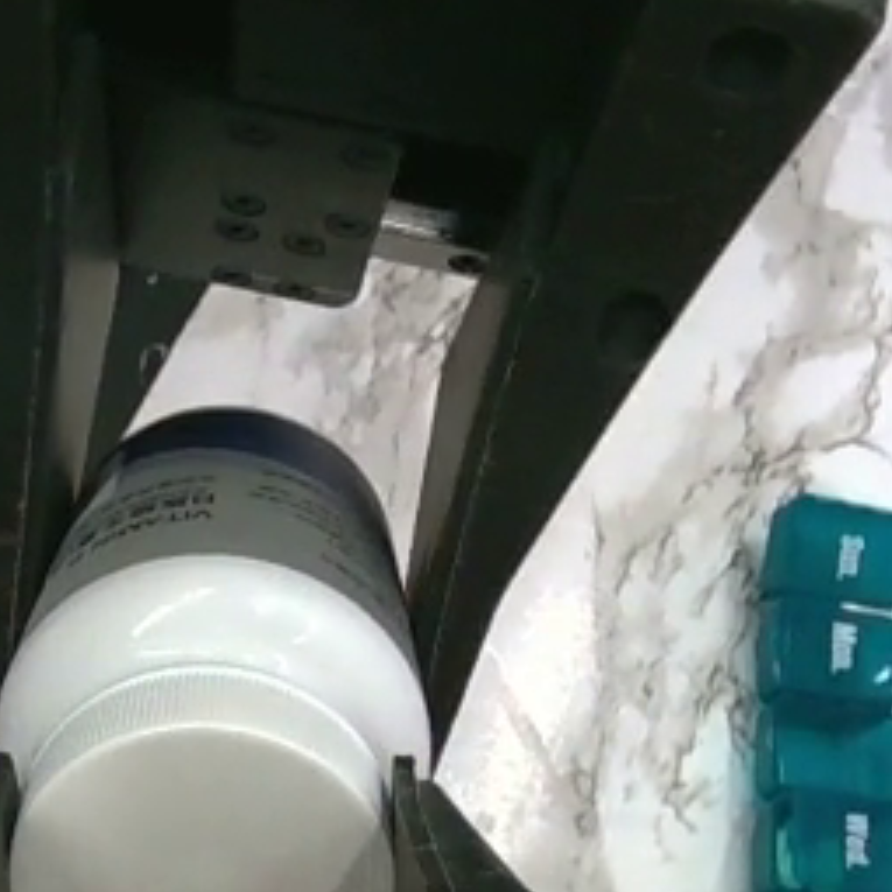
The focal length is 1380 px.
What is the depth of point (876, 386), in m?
0.447
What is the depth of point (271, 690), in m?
0.139
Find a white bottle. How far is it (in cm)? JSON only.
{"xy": [211, 701], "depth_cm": 13.6}
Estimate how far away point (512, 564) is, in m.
0.171
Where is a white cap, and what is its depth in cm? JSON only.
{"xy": [204, 869], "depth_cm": 13.8}
